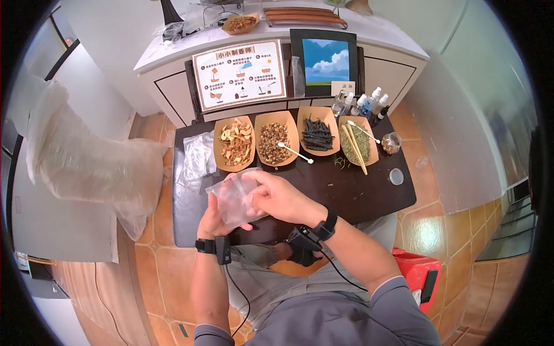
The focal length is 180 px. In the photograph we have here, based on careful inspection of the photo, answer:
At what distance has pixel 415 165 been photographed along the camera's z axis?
104.6cm

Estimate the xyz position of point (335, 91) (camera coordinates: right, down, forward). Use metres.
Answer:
(0.223, -0.275, 0.547)

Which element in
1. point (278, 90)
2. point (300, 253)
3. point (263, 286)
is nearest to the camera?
point (263, 286)

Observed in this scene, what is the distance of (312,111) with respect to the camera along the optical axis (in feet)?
1.746

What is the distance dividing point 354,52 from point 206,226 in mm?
713

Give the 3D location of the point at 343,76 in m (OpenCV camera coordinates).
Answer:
(0.248, -0.330, 0.519)

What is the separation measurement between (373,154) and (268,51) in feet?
1.502

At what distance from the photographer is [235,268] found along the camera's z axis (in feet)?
1.582

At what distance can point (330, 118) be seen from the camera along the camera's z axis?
512 millimetres

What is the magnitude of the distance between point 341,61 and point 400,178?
1.435ft

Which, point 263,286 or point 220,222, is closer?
point 220,222

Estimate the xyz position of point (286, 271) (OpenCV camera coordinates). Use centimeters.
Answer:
(8.6, 57.3, 89.1)

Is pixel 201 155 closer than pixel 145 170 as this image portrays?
Yes

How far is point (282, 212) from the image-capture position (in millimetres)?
300

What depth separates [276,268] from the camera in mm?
900

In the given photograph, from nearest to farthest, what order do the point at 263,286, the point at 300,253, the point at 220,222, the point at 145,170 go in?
the point at 220,222 < the point at 263,286 < the point at 300,253 < the point at 145,170

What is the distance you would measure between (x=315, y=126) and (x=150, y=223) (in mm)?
1238

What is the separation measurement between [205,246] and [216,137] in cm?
30.8

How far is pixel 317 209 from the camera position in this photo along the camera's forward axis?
11.66 inches

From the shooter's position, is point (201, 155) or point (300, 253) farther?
point (300, 253)

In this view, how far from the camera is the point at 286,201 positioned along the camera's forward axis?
300 millimetres

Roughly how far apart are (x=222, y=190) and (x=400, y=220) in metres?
1.172

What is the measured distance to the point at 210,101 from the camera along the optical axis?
1.774ft
